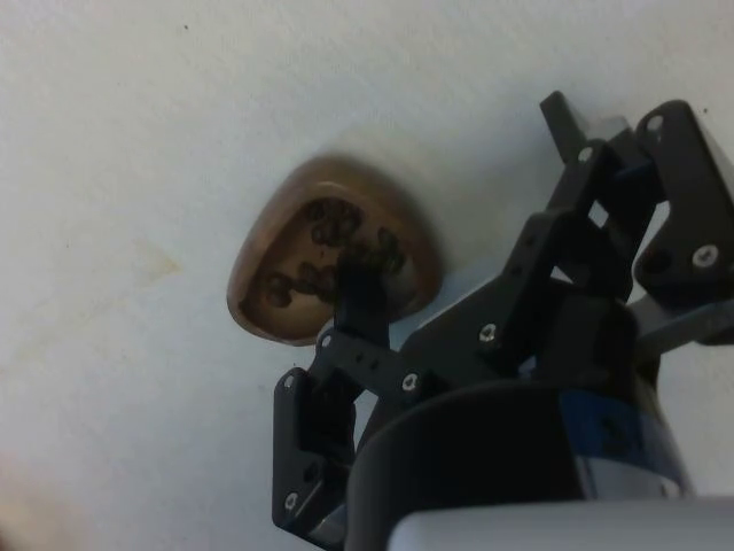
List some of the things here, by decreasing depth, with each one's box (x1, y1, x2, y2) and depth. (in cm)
1. brown coffee bean: [266, 289, 291, 309], 30.6 cm
2. brown coffee bean: [292, 279, 318, 295], 30.3 cm
3. brown coffee bean: [318, 289, 336, 304], 30.3 cm
4. brown coffee bean: [265, 272, 292, 290], 30.2 cm
5. brown coffee bean: [318, 266, 336, 292], 29.9 cm
6. brown coffee bean: [298, 262, 320, 285], 29.7 cm
7. brown coffee bean: [364, 250, 389, 271], 29.1 cm
8. brown coffee bean: [339, 241, 369, 264], 29.1 cm
9. brown coffee bean: [383, 251, 406, 274], 28.9 cm
10. brown coffee bean: [322, 220, 342, 247], 28.7 cm
11. brown coffee bean: [311, 224, 327, 245], 28.5 cm
12. brown coffee bean: [377, 227, 398, 250], 28.5 cm
13. brown coffee bean: [337, 216, 360, 241], 28.3 cm
14. brown coffee bean: [305, 201, 326, 222], 27.8 cm
15. brown bowl: [227, 156, 443, 346], 27.7 cm
16. brown coffee bean: [322, 199, 343, 219], 27.6 cm

